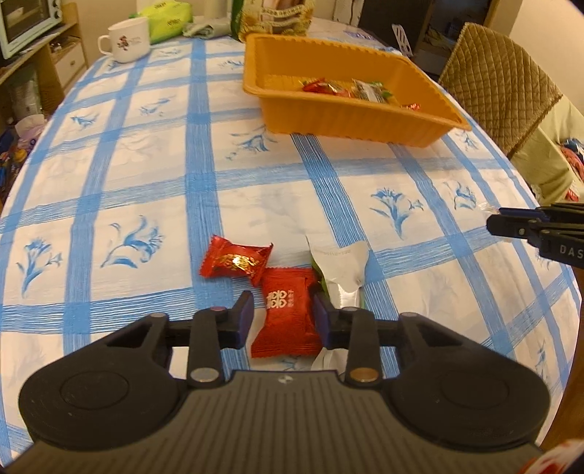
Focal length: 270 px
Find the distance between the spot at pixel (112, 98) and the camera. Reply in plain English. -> The spot at pixel (112, 98) has a depth from the camera of 0.320 metres.
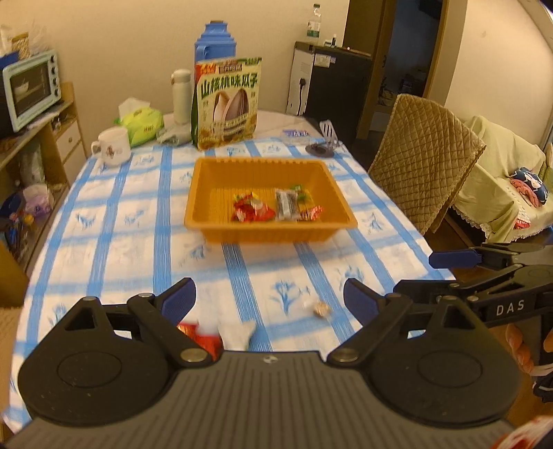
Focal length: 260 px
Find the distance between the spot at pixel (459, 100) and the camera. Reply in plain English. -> The spot at pixel (459, 100) has a depth from the camera of 1.478 metres.
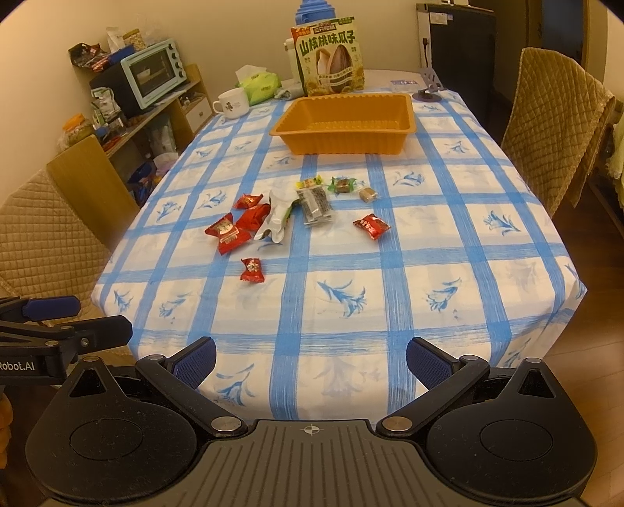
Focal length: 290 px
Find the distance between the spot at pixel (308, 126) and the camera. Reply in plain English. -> The spot at pixel (308, 126) has a depth from the camera of 0.643 metres.
